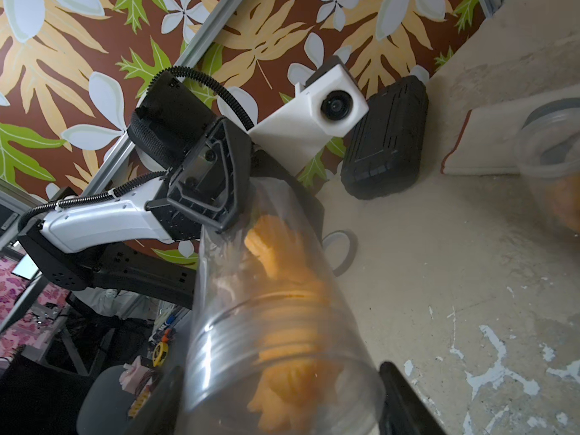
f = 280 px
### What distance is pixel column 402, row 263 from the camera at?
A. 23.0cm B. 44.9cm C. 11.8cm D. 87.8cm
B

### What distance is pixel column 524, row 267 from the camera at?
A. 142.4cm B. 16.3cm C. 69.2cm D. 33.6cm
D

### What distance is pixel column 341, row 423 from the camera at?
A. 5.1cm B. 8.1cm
B

